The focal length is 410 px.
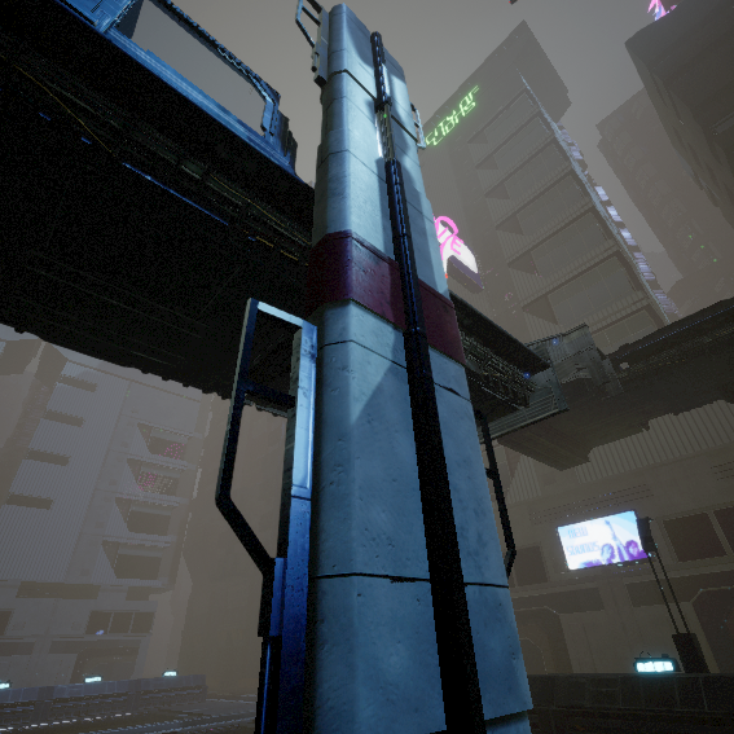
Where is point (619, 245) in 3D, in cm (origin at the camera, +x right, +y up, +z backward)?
(2250, 1084, -3651)

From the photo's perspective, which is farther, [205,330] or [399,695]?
[205,330]

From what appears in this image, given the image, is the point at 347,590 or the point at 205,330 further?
the point at 205,330

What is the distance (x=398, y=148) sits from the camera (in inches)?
297

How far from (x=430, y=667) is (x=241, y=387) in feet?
7.98

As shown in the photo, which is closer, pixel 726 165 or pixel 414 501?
pixel 414 501

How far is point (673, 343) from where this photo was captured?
14995 millimetres

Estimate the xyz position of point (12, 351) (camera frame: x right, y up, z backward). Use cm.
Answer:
(-5358, 237, -6372)

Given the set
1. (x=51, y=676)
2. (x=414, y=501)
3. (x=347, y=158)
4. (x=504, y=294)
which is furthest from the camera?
(x=51, y=676)

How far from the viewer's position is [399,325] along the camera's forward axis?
181 inches

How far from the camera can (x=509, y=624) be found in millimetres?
3632

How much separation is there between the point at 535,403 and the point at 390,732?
920 centimetres

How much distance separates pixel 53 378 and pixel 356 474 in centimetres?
8416

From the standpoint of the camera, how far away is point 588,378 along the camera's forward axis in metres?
16.3

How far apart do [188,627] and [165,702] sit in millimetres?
35050

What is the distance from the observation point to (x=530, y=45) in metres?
54.5

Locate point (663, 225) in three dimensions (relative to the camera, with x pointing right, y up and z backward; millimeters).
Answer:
(55655, 26469, -76802)

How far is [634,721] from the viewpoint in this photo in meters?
12.0

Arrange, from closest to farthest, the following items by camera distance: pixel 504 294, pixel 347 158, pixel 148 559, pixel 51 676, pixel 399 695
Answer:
1. pixel 399 695
2. pixel 347 158
3. pixel 504 294
4. pixel 51 676
5. pixel 148 559

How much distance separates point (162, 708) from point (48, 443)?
41209mm

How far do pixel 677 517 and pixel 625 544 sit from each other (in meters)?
3.42

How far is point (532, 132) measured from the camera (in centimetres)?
4764

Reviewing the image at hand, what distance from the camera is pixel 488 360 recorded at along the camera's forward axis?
31.3ft
